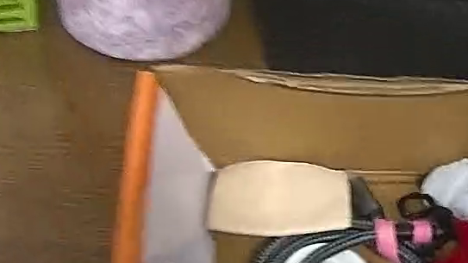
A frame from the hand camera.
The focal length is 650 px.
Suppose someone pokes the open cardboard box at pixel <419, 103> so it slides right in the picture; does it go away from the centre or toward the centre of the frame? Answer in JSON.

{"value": "away from the centre"}

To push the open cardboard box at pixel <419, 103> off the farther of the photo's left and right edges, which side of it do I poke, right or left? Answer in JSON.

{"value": "right"}

